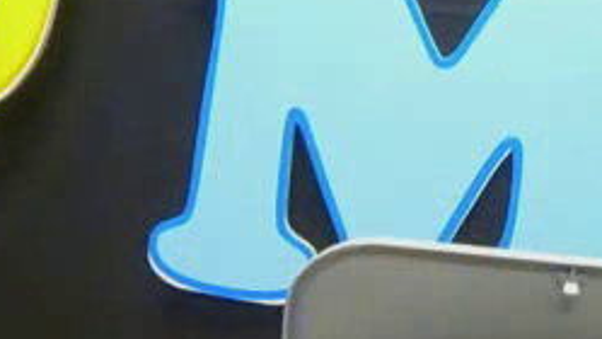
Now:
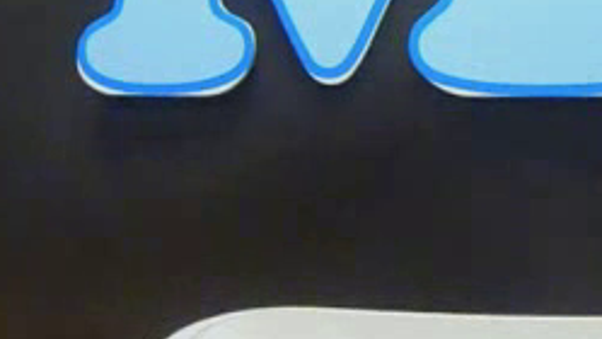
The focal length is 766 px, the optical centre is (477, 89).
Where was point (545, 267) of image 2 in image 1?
out of view
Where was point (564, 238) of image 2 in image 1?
out of view
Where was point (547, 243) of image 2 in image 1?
out of view
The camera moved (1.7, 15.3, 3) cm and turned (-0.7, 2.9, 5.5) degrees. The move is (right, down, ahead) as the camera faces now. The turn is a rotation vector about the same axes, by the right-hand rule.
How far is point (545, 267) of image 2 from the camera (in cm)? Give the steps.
Same point in image 1: out of view, so can't triangulate
Estimated depth ≈ 43.5 cm
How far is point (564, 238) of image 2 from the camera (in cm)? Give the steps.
Same point in image 1: out of view, so can't triangulate
Estimated depth ≈ 43.2 cm
